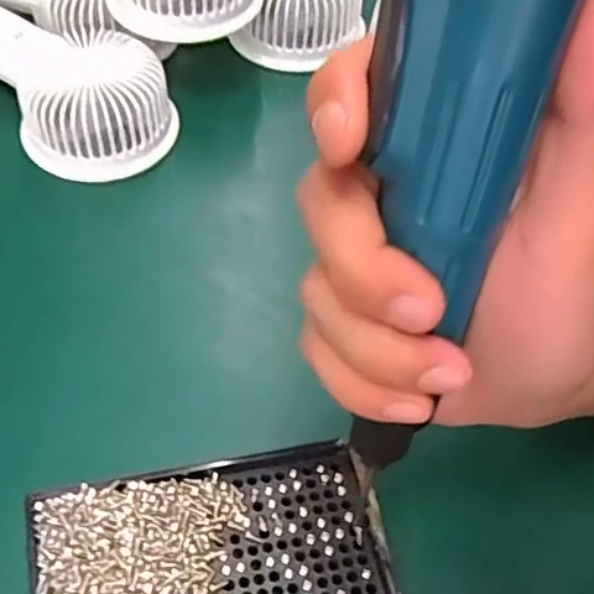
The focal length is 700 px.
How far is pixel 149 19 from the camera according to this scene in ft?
1.38

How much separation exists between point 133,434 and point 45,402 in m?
0.07

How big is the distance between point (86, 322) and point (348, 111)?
0.32 m

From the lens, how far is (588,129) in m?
0.18

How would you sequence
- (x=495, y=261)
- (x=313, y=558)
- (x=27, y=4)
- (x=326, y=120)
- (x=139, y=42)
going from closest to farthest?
(x=326, y=120)
(x=495, y=261)
(x=313, y=558)
(x=139, y=42)
(x=27, y=4)

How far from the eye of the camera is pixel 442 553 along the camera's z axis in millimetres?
348

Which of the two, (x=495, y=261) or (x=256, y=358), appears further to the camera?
(x=256, y=358)

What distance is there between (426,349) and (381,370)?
14 millimetres

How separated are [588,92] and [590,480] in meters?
0.23

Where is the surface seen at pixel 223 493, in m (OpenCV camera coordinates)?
(-0.031, 0.082, 0.279)

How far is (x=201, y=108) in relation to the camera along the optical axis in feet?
1.52

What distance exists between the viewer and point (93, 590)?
239 mm

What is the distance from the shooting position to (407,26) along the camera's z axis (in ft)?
0.54

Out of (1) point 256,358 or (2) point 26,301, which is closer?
(2) point 26,301

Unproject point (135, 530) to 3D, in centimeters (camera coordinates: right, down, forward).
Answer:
(-6.4, 9.1, 25.8)

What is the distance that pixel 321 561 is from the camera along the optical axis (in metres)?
0.27

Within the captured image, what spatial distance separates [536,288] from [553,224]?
0.02m

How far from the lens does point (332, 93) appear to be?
0.18 metres

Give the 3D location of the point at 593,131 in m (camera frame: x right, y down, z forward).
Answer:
(0.068, -0.036, 0.178)

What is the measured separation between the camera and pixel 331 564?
265 mm

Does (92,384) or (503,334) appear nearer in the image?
(503,334)

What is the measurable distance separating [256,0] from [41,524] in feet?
1.07

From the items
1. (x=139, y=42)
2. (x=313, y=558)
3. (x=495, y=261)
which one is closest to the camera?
(x=495, y=261)
